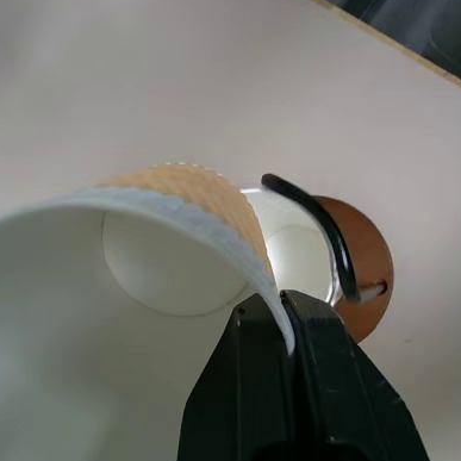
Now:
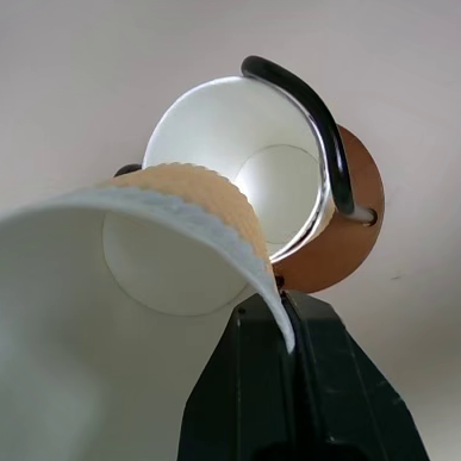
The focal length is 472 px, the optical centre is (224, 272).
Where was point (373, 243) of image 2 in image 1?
[384, 309]
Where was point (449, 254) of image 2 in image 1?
[455, 318]
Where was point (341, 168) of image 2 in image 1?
[346, 266]
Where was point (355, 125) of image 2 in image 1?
[363, 204]
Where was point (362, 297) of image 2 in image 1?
[377, 358]
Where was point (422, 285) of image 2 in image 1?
[431, 347]
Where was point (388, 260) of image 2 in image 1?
[400, 324]
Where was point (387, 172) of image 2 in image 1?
[394, 245]
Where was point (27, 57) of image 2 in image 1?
[70, 146]
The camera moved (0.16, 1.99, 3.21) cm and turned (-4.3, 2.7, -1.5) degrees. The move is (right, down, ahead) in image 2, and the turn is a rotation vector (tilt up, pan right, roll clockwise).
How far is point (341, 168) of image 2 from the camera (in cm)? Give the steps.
Same point in image 1: (346, 266)
Lens distortion: small
Without the rotation = (346, 266) rotated by (4.3, -2.7, 1.5) degrees = (323, 234)
Shift in y = 234 - 168 = 66 px
Pixels from centre = 234 - 272 = -38 px
Depth = (focal length * move down - pixels from centre * move ahead) / shift = (472 * 1.99 - (-38) * 3.21) / 66 = (939.28 - (-121.98)) / 66 = 1061.26 / 66 = 16.1 cm
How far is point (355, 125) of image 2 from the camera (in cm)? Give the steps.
Same point in image 1: (363, 204)
Lens distortion: small
Without the rotation = (363, 204) rotated by (4.3, -2.7, 1.5) degrees = (343, 172)
Shift in y = 172 - 125 = 47 px
Pixels from centre = 172 - 272 = -100 px
Depth = (focal length * move down - pixels from centre * move ahead) / shift = (472 * 1.99 - (-100) * 3.21) / 47 = (939.28 - (-321)) / 47 = 1260.28 / 47 = 26.8 cm
